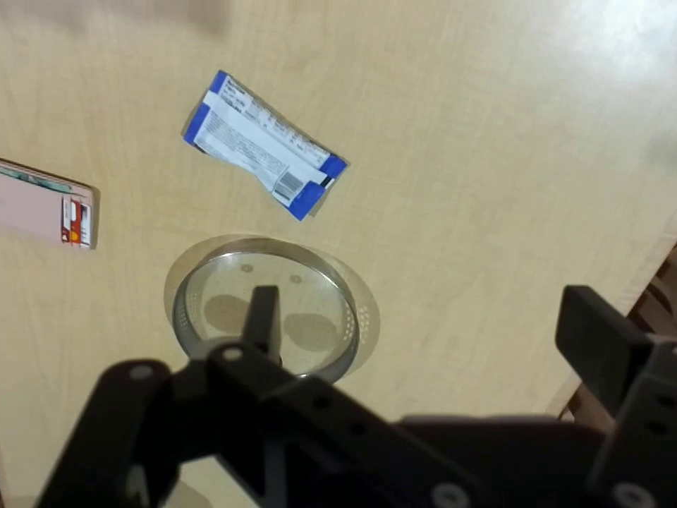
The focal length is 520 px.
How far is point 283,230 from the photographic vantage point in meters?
0.53

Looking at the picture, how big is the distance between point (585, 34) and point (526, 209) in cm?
15.6

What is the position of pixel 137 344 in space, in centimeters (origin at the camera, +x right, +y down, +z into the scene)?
(-24.8, 11.2, 63.1)

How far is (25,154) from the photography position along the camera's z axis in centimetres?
51.1

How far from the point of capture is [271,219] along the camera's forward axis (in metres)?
0.52

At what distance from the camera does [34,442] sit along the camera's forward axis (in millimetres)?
754

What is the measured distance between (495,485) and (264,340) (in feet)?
0.21

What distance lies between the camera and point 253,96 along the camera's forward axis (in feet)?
1.50

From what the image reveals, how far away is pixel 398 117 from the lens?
45.8cm

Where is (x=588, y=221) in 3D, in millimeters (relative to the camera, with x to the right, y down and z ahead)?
(236, -30, 496)

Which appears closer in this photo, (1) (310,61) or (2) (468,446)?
(2) (468,446)

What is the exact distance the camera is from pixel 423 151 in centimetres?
47.2

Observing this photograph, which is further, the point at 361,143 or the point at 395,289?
the point at 395,289

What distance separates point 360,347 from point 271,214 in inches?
7.64

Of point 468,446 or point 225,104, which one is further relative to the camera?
point 225,104

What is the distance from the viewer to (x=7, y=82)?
0.47 meters

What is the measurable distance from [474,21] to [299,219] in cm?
22.8
